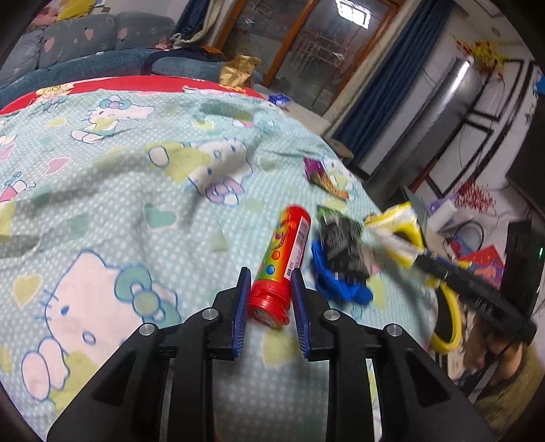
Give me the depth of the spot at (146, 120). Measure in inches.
Around 8.1 inches.
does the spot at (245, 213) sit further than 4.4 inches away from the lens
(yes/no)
Yes.
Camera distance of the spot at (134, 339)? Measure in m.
Around 0.056 metres.
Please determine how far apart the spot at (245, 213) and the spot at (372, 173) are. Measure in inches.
Around 77.4 inches.
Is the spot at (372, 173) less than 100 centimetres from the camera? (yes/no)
No.
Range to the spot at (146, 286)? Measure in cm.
Around 10.1 centimetres.
